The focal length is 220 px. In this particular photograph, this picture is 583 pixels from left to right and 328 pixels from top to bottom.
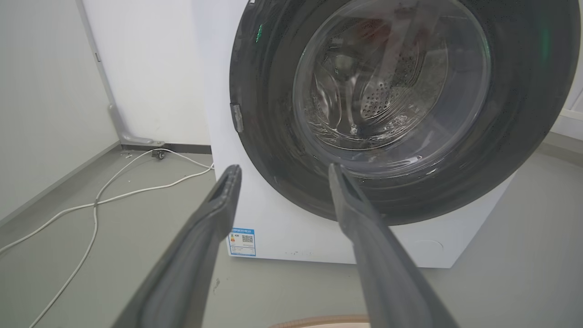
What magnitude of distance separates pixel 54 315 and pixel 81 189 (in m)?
0.560

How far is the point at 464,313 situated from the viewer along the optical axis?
0.520 metres

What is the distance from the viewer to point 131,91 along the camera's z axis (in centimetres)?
98.6

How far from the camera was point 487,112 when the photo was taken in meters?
0.343

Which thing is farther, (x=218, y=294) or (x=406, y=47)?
(x=218, y=294)

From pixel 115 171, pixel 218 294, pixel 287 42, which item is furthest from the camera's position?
pixel 115 171

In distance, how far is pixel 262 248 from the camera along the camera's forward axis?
0.595 metres

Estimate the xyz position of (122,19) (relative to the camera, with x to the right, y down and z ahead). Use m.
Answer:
(-0.639, -0.523, 0.818)

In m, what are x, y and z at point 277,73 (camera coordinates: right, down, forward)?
(-0.020, -0.128, 0.341)

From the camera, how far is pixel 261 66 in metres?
0.330

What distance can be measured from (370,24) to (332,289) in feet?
1.969

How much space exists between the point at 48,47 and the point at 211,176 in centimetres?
71.9

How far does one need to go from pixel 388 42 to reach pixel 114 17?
100.7 centimetres

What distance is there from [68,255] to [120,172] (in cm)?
44.8

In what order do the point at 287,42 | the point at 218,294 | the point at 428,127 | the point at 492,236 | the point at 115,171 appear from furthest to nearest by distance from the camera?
the point at 115,171, the point at 492,236, the point at 218,294, the point at 428,127, the point at 287,42

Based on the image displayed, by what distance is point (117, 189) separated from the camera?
0.913 meters

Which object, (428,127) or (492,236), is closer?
(428,127)

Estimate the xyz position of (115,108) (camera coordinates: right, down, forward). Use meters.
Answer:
(-0.814, -0.228, 1.019)

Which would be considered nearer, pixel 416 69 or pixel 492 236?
pixel 416 69

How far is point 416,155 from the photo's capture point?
1.402 feet

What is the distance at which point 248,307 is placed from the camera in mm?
538

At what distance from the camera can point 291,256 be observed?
60.7cm

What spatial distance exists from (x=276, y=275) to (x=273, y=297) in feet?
0.199
